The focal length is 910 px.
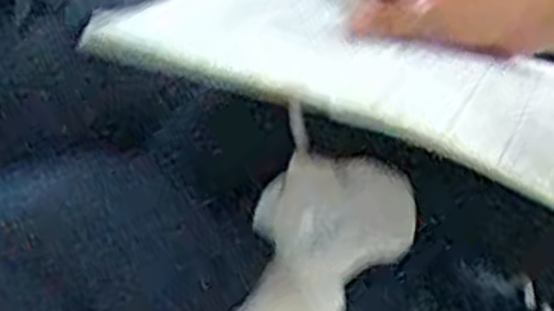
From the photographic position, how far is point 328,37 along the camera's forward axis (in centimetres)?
59.8

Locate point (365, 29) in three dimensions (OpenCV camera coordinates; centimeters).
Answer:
(5.9, -8.4, 60.5)

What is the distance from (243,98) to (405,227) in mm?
125

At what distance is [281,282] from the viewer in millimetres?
480

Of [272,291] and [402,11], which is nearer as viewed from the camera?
[272,291]

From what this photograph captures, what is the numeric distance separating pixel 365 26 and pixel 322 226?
155 mm

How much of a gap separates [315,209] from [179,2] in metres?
0.171

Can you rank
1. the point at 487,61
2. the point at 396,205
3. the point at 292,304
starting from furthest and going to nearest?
the point at 487,61 → the point at 396,205 → the point at 292,304

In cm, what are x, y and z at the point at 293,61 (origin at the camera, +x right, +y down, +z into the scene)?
(1.1, -5.9, 56.9)

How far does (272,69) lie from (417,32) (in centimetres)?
11.1

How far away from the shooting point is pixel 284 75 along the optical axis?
1.817ft

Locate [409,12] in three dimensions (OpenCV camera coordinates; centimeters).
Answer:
(9.0, -9.6, 60.9)

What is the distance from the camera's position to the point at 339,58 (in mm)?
581

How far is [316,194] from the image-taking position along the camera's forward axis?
0.543 meters

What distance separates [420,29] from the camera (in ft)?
1.971

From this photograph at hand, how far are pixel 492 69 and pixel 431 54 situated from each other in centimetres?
4.1

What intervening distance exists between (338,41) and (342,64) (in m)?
0.030

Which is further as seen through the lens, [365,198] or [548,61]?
[548,61]

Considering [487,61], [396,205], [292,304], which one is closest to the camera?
[292,304]

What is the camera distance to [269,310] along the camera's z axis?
44.8 cm

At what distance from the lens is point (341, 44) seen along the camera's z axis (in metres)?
0.596

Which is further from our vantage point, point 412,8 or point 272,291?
point 412,8

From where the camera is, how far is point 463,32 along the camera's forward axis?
61.4cm
